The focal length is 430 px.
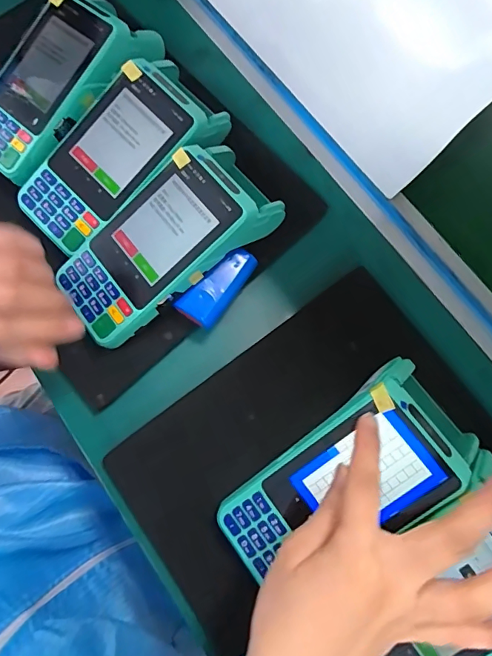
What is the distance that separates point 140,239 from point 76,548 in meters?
0.291

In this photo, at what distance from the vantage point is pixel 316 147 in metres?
0.391

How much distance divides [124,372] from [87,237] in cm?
10.6

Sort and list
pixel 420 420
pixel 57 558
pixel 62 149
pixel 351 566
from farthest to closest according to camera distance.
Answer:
1. pixel 57 558
2. pixel 62 149
3. pixel 420 420
4. pixel 351 566

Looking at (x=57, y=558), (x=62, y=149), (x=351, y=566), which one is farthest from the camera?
(x=57, y=558)

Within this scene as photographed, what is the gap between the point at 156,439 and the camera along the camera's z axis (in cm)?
32.3

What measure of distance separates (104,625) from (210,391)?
203mm

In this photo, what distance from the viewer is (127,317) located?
29.9 centimetres

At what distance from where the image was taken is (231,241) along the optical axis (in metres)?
0.301

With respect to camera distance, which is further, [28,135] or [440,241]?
[440,241]

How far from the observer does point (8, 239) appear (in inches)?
9.17

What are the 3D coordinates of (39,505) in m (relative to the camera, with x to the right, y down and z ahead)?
(-0.180, 0.151, 0.375)

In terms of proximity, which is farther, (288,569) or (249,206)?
(249,206)

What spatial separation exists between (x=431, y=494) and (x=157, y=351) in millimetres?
205

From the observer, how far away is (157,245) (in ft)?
0.985

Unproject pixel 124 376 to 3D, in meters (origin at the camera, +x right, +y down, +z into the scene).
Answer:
(-0.094, 0.035, 0.328)

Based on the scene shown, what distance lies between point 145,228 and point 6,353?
0.124 meters

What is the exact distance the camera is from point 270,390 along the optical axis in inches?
13.20

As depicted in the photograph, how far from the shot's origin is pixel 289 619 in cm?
23.3

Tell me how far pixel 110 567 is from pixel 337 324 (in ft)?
1.056

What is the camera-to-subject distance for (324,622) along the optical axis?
0.227 meters

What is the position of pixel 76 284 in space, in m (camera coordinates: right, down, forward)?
(-0.126, -0.034, 0.310)
